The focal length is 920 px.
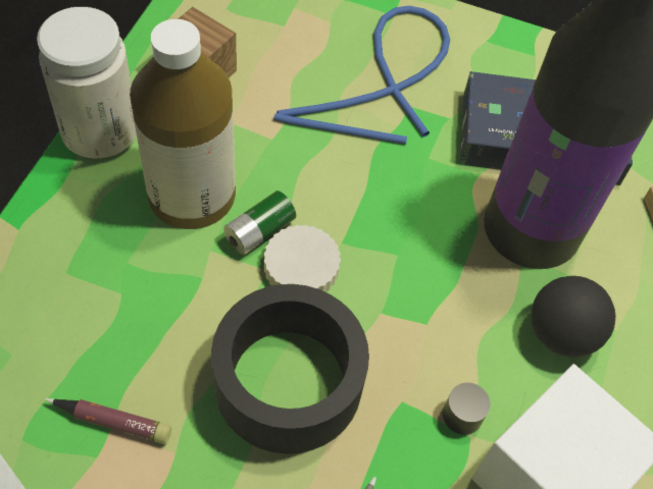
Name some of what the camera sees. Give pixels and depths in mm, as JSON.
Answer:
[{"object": "ball", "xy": [572, 316], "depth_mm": 617}, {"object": "jar", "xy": [88, 80], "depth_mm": 644}, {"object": "marker", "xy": [115, 419], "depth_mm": 600}, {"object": "cap", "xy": [302, 258], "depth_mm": 671}]

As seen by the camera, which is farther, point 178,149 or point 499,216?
point 499,216

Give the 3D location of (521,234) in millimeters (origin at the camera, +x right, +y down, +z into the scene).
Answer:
(141, -7, 667)

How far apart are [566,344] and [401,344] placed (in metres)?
0.113

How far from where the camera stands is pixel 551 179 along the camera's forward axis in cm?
60.6

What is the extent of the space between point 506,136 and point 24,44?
1.301 meters

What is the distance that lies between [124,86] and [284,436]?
28.4cm

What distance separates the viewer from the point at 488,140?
0.720 m

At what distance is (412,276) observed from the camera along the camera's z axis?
68.5 centimetres

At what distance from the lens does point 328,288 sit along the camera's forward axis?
0.672m

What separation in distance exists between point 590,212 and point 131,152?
0.352 m

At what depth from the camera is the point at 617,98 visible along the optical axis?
21.01 inches

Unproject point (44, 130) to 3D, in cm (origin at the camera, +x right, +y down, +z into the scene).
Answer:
(-51.1, -20.6, 165.7)

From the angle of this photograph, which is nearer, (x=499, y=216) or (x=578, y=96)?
(x=578, y=96)

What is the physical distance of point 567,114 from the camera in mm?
557

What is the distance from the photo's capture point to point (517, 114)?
0.735m

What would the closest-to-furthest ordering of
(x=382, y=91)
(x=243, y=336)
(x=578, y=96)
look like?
(x=578, y=96)
(x=243, y=336)
(x=382, y=91)

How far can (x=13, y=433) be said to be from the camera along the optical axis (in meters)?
0.603
